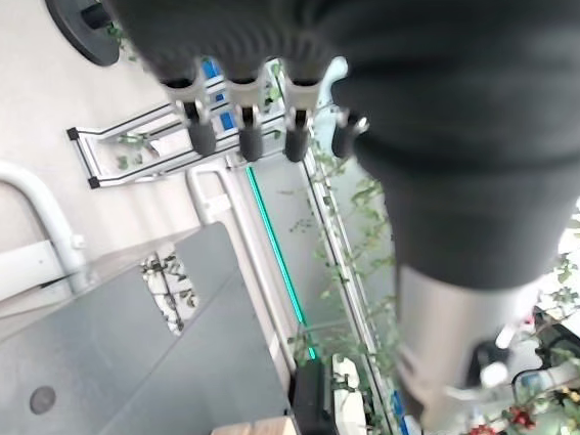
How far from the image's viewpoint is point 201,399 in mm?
502

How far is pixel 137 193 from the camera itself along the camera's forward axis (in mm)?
1195

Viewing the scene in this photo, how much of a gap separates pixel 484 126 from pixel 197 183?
1.595 m

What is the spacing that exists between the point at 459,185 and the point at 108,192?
1176mm

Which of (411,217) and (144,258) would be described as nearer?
(411,217)

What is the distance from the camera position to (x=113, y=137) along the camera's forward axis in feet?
3.686

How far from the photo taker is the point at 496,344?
10.5 centimetres

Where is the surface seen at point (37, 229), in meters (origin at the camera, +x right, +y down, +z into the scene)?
(-0.603, 0.031, 0.767)

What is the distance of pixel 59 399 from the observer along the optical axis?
0.294 m

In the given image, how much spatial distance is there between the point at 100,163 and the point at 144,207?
216 millimetres

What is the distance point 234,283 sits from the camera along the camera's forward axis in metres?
0.801

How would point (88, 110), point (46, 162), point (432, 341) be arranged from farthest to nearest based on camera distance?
point (88, 110), point (46, 162), point (432, 341)

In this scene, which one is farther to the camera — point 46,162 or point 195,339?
point 46,162

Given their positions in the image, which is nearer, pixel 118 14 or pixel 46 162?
pixel 118 14

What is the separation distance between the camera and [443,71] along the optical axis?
60mm

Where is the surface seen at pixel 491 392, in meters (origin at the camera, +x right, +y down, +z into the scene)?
(0.093, 0.080, 0.142)

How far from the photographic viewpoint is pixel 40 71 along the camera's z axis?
0.977m

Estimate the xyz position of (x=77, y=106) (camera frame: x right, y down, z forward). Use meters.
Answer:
(-0.685, -0.353, 1.066)

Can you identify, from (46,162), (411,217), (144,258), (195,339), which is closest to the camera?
(411,217)

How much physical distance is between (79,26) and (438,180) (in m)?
1.483

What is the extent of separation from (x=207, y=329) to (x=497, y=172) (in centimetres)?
61.1

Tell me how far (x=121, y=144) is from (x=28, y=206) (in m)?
0.475

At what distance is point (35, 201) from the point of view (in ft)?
2.498
